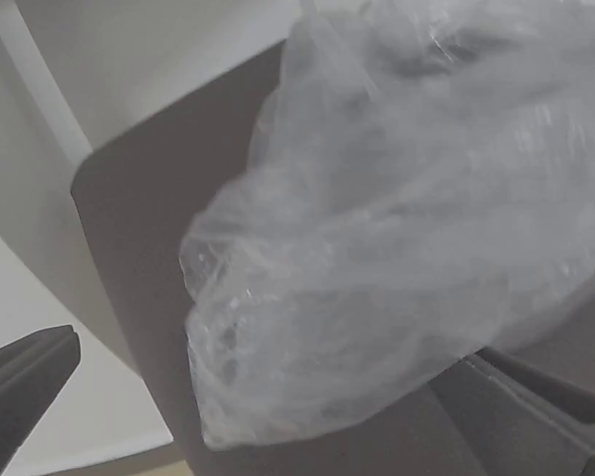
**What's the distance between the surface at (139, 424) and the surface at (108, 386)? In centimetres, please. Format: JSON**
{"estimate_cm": 10.3}

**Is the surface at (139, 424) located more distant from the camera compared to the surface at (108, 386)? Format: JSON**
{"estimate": true}

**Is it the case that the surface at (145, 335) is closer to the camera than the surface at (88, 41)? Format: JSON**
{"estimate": true}

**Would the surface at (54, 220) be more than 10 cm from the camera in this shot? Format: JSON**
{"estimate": true}

